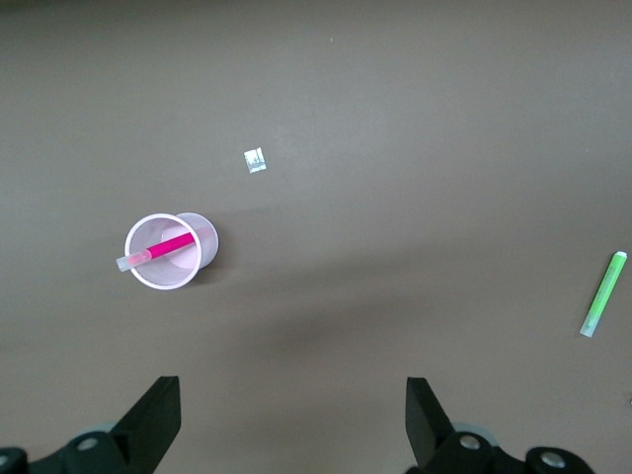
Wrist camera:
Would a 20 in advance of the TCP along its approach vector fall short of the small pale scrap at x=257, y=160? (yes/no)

no

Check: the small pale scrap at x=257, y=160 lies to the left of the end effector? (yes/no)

yes

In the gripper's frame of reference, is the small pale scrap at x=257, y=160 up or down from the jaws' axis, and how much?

5.5 in up

